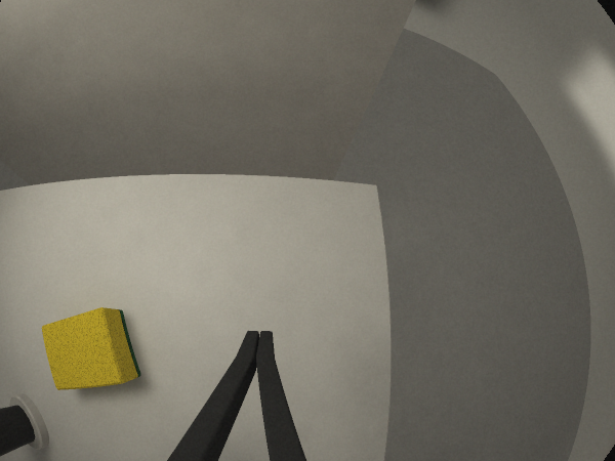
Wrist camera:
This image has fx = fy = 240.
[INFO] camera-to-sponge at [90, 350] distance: 5.2 inches
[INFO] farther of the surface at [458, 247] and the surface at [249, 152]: The surface at [458, 247]
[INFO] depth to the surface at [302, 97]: 12.8 inches
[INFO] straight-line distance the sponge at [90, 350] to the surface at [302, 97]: 16.6 inches
